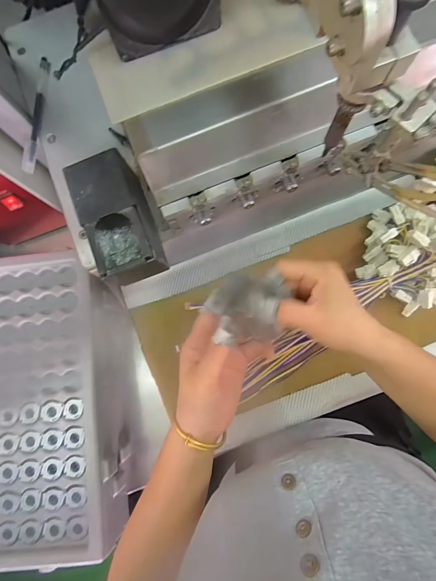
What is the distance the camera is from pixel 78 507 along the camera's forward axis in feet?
1.288

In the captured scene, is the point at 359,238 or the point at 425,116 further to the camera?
the point at 359,238

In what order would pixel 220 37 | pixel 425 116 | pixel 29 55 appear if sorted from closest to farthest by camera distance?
pixel 425 116 < pixel 220 37 < pixel 29 55

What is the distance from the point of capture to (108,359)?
0.442 m

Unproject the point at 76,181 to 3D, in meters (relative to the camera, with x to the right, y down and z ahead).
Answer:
(-0.130, -0.100, 0.280)

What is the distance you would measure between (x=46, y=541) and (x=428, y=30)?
0.688 metres

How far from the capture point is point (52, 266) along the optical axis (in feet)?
1.464

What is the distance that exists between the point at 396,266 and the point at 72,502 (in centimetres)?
51.1

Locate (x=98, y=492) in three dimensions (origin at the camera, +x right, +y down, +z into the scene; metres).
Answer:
(-0.150, 0.254, 0.384)

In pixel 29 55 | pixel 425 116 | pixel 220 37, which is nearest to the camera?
pixel 425 116

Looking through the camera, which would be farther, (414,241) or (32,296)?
(32,296)

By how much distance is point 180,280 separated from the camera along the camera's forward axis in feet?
1.463

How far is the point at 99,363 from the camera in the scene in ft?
1.371

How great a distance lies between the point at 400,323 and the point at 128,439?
17.14 inches

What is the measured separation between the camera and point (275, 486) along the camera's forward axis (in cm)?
24.7

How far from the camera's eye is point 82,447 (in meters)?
0.397

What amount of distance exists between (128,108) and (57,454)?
1.379 ft

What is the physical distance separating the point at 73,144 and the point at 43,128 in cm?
3.4

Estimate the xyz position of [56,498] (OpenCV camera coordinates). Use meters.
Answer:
(-0.209, 0.269, 0.395)

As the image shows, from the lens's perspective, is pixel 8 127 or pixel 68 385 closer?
pixel 8 127

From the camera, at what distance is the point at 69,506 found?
0.394 m

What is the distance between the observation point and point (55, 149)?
36.5 cm

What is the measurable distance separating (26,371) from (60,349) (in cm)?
5.2
